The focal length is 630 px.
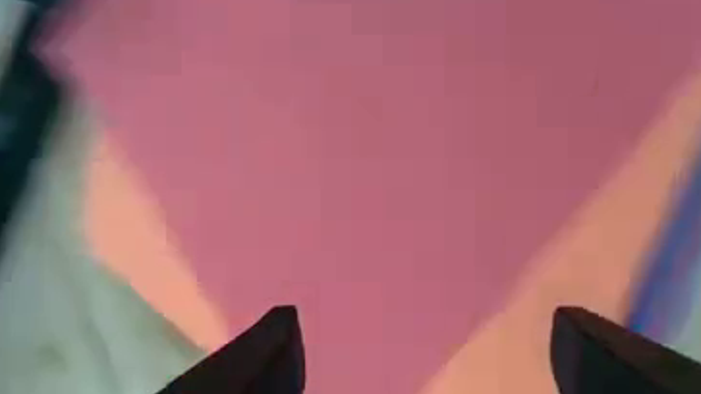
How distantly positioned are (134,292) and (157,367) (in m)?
0.047

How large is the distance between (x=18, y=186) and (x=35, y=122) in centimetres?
5.3

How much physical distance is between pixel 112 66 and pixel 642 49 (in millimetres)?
313

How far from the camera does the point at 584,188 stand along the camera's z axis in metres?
0.179

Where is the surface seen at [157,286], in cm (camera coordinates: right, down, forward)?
(-10.2, 4.8, 33.5)

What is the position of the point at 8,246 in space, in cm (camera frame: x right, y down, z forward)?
(-25.7, 3.8, 48.2)

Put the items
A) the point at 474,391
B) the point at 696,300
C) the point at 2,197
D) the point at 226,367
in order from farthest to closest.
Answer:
the point at 2,197
the point at 474,391
the point at 696,300
the point at 226,367

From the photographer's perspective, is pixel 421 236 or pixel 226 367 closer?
pixel 226 367

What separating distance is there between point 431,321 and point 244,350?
0.135 meters

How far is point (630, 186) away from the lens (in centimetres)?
17.0

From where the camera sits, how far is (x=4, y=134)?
42.1 cm

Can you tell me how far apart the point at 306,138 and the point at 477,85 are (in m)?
0.084

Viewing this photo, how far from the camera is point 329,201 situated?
25.3 centimetres

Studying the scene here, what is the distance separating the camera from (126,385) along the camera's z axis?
346 millimetres

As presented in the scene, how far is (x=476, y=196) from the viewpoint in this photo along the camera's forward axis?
206 millimetres

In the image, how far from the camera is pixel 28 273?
45.6 centimetres

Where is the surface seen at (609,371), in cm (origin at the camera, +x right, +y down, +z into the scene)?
(3.6, 2.4, 8.3)

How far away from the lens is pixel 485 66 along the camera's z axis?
0.209 metres

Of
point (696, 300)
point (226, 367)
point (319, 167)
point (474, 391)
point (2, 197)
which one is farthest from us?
point (2, 197)

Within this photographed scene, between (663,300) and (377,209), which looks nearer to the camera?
(663,300)

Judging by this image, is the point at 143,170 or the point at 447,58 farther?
the point at 143,170

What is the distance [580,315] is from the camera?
0.097 meters

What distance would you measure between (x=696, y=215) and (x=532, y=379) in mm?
66
